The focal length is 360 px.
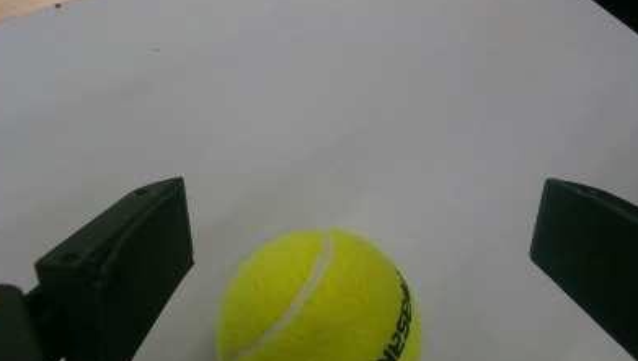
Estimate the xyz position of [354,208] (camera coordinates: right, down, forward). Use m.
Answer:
(0.018, 0.014, 0.181)

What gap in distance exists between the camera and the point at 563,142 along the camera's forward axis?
0.787ft

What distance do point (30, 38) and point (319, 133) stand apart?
0.154 meters

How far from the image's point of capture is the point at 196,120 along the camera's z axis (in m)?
0.182

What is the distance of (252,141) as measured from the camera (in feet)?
0.603

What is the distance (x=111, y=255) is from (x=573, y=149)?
0.911ft

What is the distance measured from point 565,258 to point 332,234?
0.062 meters

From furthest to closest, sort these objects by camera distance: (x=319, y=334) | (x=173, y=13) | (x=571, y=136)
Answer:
1. (x=571, y=136)
2. (x=173, y=13)
3. (x=319, y=334)

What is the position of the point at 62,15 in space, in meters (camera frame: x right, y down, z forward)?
(-0.137, -0.088, 0.191)

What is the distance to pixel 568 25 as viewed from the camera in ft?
0.994

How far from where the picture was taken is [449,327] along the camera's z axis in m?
0.164

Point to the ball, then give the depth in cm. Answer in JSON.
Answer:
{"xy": [320, 309], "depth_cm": 9.0}

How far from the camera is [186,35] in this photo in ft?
0.670

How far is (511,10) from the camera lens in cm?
29.3

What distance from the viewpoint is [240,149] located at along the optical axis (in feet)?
0.591

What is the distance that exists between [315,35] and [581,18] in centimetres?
25.6

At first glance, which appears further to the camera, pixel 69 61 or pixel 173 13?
pixel 173 13

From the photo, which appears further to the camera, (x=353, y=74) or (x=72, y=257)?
(x=353, y=74)
